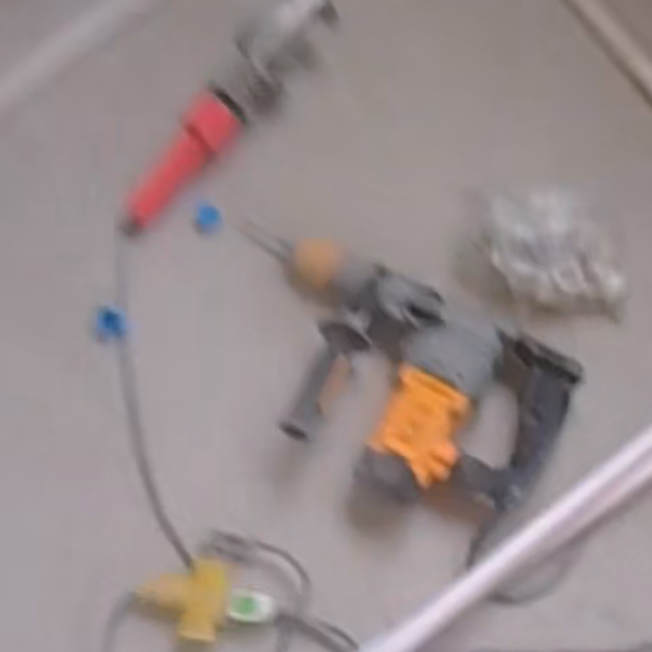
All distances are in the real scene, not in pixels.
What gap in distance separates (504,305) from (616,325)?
0.141m

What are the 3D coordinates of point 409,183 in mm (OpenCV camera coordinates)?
(102, -173, 1256)

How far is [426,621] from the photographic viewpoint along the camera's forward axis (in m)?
1.134

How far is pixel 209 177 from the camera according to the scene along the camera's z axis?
4.126 ft

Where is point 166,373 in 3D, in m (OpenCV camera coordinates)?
(-0.183, 0.055, 1.225)

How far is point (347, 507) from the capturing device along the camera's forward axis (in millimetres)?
1182

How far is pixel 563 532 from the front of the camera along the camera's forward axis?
1.162 meters

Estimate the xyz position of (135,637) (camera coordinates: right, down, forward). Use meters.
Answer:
(-0.212, 0.348, 1.186)

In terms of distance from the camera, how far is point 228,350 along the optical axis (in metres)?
1.217

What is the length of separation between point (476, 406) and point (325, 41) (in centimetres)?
47.3

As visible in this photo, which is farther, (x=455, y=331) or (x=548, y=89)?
(x=548, y=89)

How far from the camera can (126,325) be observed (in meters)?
1.238

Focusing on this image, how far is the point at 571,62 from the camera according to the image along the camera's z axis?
1.242m

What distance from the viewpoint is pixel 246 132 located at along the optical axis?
1.258 metres

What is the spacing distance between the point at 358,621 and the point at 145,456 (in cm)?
30.6

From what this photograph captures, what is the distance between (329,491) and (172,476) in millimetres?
181

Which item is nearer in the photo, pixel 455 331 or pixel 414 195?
pixel 455 331

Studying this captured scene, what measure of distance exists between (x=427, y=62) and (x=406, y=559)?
58.5cm

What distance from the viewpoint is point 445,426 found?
1.130 metres

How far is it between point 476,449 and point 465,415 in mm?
49
